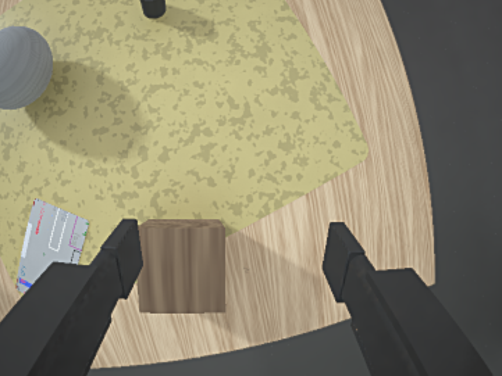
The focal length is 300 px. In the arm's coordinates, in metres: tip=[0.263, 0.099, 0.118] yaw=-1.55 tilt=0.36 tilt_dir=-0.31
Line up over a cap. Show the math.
Cap: pixel (152, 0)
Going straight down, the gripper lands at: (223, 231)
Offset right in the picture ≈ -0.056 m
Offset up in the picture ≈ 0.168 m
Picture right, in the arm's axes = (cos(yaw), sin(yaw)) = (cos(-1.55), sin(-1.55)) = (0.021, -1.000)
Picture up, in the arm's axes = (-sin(yaw), cos(yaw)) = (1.000, 0.021)
Move = offset right * picture right + offset up * picture up = -0.056 * (0.021, -1.000) + 0.168 * (1.000, 0.021) = (0.167, 0.060) m
Goal = tip + move = (0.263, 0.099) + (0.167, 0.060) = (0.430, 0.159) m
Length of the move = sqrt(0.167^2 + 0.060^2) = 0.177 m
Lined up before the move (within 0.02 m)? 0.177 >= 0.02, so no
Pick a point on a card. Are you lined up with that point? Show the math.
Card: pixel (49, 242)
Going straight down, the gripper lands at: (223, 231)
Offset right in the picture ≈ -0.137 m
Offset up in the picture ≈ -0.020 m
Picture right, in the arm's axes = (cos(yaw), sin(yaw)) = (cos(-1.55), sin(-1.55)) = (0.021, -1.000)
Picture up, in the arm's axes = (-sin(yaw), cos(yaw)) = (1.000, 0.021)
Move = offset right * picture right + offset up * picture up = -0.137 * (0.021, -1.000) + (-0.020) * (1.000, 0.021) = (-0.023, 0.137) m
Goal = tip + move = (0.263, 0.099) + (-0.023, 0.137) = (0.240, 0.236) m
Length of the move = sqrt((-0.023)^2 + 0.137^2) = 0.139 m
Lined up (within 0.02 m)? 0.139 >= 0.02, so no
